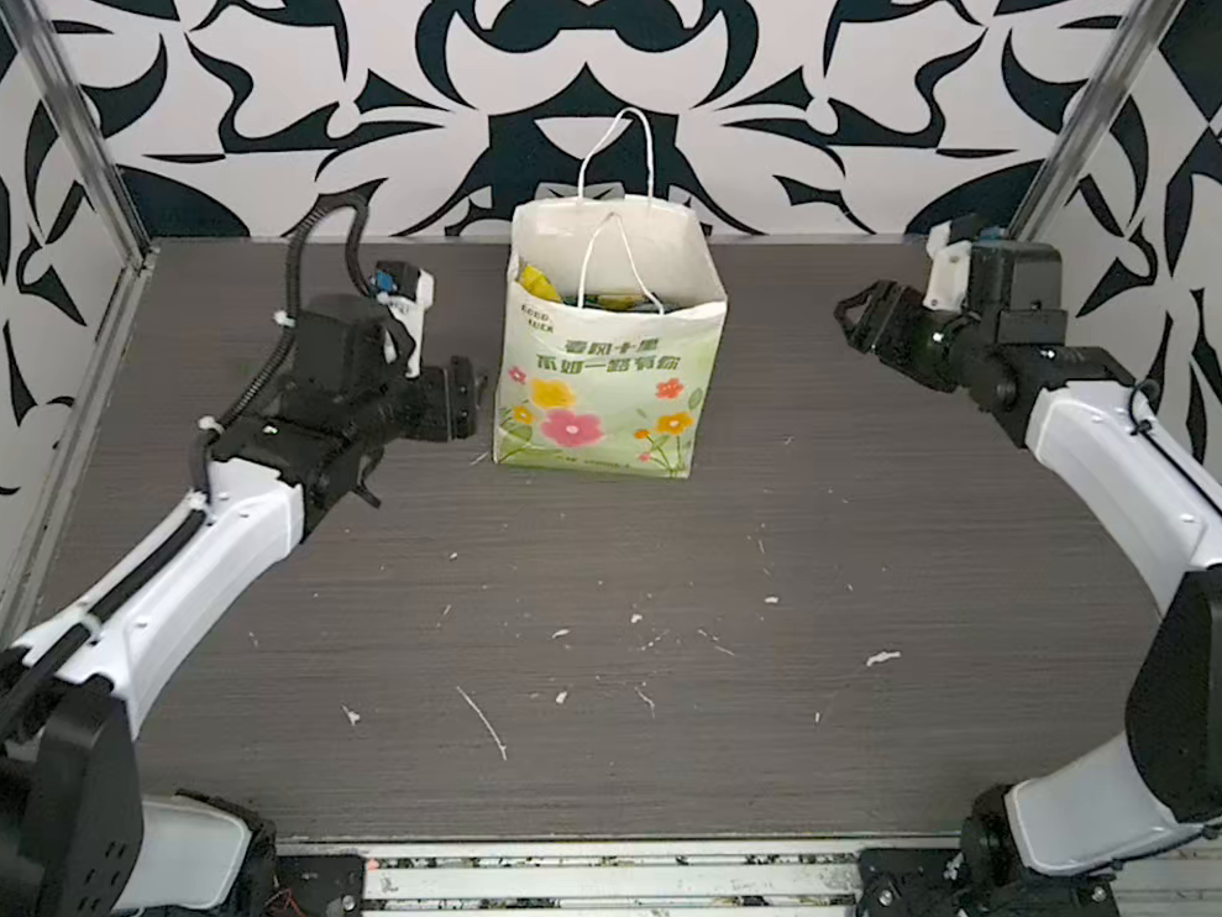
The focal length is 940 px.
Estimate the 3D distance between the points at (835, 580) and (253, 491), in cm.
61.6
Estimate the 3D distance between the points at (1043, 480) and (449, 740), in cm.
54.1
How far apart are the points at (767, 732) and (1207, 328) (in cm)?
59.9
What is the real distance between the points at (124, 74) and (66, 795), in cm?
88.4
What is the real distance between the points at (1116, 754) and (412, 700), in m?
0.565
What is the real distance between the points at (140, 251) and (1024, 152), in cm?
115.8
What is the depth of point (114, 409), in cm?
108.7
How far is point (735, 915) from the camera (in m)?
0.756
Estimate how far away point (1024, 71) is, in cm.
109.5
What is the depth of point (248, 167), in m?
1.196
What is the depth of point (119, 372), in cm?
113.4
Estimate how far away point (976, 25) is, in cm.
104.9
